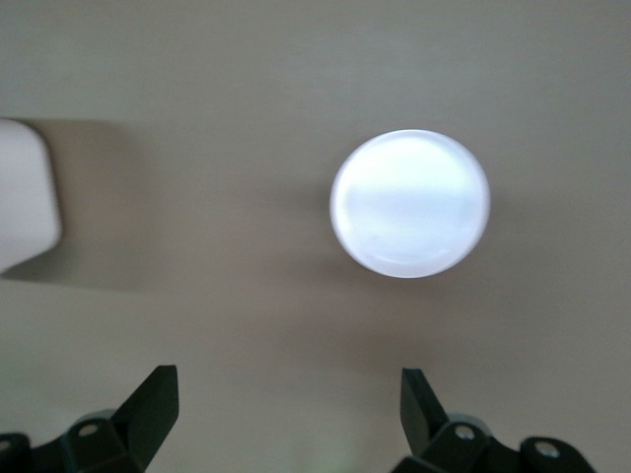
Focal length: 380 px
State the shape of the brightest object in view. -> It is round.
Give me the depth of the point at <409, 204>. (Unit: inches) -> 18.8 inches
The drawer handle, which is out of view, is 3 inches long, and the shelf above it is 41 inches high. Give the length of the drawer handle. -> The drawer handle is 3 inches long.
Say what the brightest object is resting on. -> The plain greyish surface.
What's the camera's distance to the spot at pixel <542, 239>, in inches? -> 18.3 inches
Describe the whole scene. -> A bright white round object sits on a plain greyish surface, right of centre. Part of another white object with rounded corners shows at the left edge, casting a shadow. Two black gripper fingers reach in from the bottom.
